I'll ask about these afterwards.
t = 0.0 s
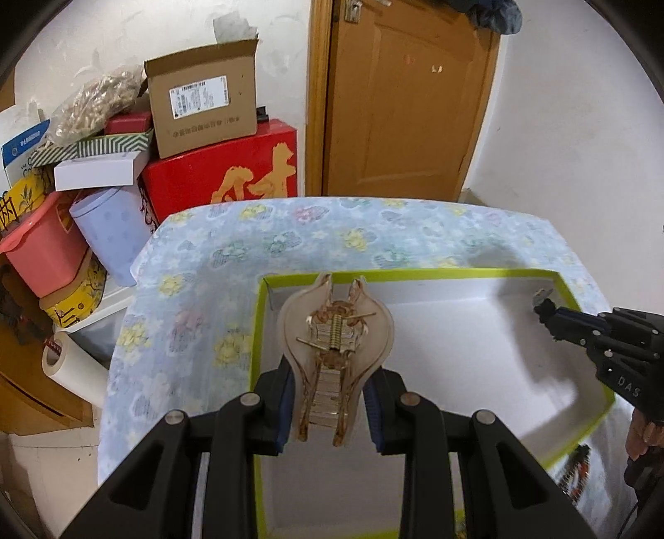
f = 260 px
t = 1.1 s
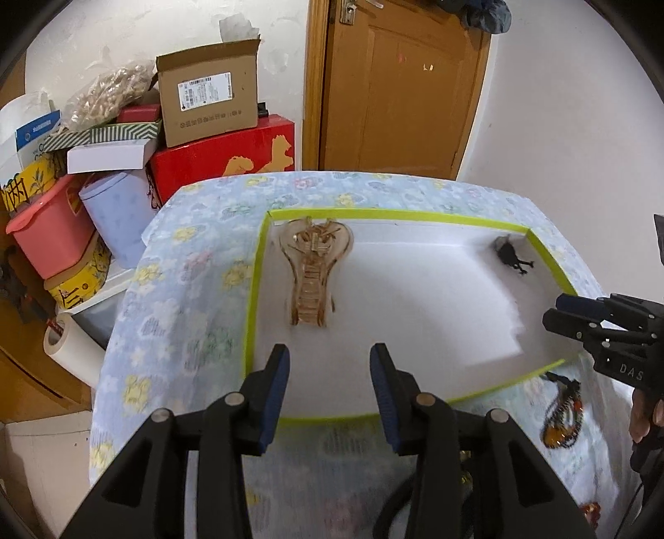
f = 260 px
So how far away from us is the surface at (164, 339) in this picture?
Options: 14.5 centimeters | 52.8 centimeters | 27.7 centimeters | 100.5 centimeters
14.5 centimeters

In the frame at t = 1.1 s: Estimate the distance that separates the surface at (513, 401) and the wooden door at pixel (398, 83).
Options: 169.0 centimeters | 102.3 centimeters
102.3 centimeters

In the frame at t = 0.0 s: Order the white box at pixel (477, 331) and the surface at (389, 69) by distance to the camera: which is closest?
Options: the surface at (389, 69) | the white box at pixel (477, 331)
the white box at pixel (477, 331)

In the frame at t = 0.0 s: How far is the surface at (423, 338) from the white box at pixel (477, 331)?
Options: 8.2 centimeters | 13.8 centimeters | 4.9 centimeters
4.9 centimeters

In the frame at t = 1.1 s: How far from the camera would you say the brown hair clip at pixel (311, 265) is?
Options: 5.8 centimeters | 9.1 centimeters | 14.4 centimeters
14.4 centimeters

